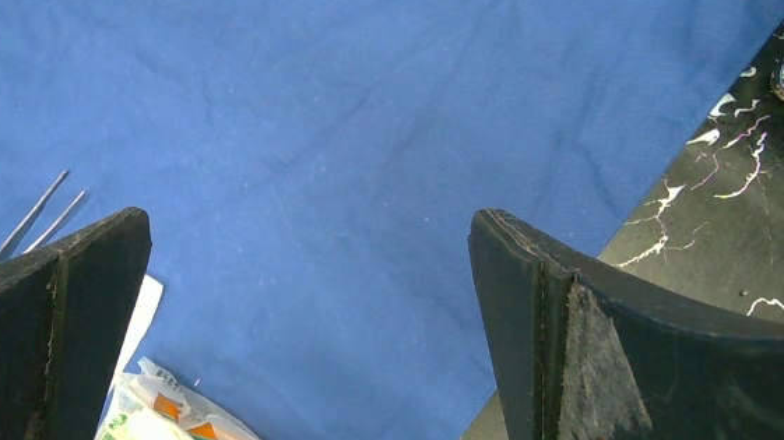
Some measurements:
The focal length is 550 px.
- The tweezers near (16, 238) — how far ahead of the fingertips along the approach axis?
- Estimated 9.3 cm.
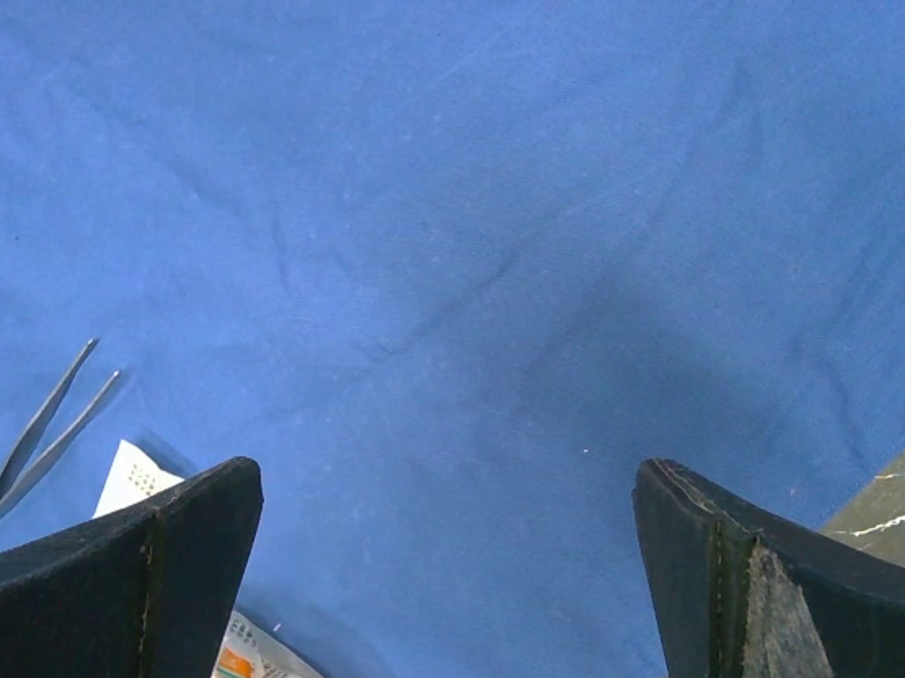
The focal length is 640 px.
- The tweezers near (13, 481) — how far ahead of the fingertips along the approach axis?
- Estimated 7.9 cm.
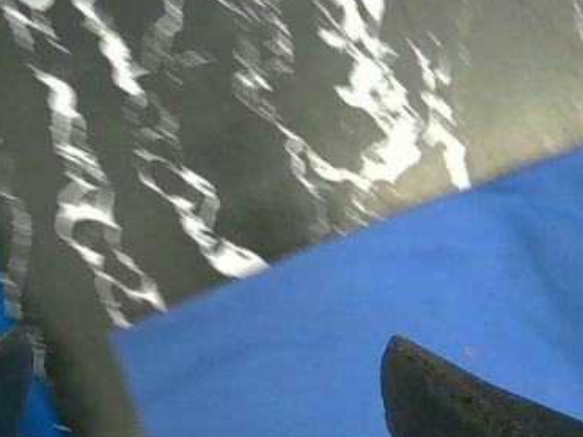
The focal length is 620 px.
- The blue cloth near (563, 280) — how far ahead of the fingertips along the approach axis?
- Estimated 7.3 cm.
